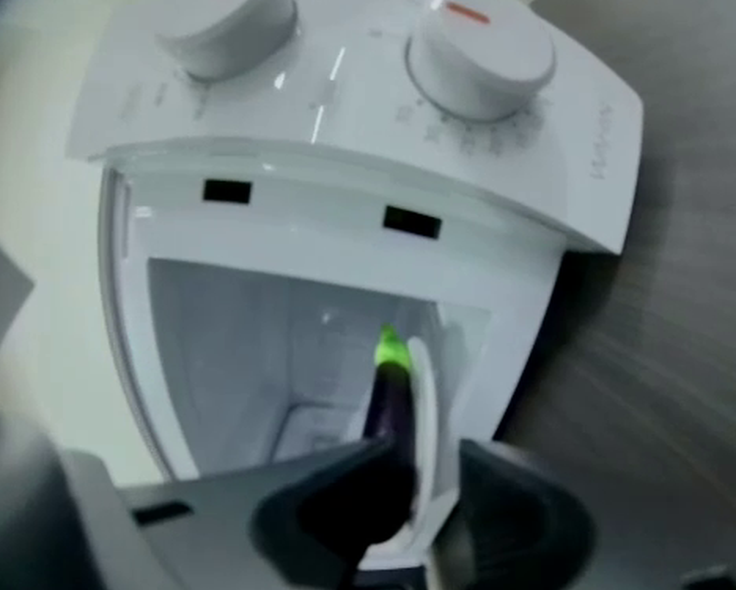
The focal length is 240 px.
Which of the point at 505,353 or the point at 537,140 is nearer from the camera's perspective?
the point at 537,140

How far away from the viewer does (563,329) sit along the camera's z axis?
103 millimetres

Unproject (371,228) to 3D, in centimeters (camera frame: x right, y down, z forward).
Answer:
(0.1, -2.7, 9.7)

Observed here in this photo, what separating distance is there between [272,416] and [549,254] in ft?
1.27

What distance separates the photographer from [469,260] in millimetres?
100

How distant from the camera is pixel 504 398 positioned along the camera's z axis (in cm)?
11.6

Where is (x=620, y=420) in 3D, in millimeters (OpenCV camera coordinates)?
(105, 52, 55)

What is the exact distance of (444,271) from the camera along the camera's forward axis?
0.10 m

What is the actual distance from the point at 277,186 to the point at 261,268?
1.32 inches

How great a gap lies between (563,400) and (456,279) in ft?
0.30

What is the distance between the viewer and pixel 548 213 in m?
0.07

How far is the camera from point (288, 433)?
1.076ft

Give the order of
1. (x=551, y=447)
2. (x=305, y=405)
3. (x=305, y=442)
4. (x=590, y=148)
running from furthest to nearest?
(x=305, y=405)
(x=305, y=442)
(x=551, y=447)
(x=590, y=148)

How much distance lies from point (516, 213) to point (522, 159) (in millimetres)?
21

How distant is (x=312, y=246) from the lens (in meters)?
0.10

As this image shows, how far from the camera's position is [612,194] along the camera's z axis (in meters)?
0.06

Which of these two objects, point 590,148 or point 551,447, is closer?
point 590,148
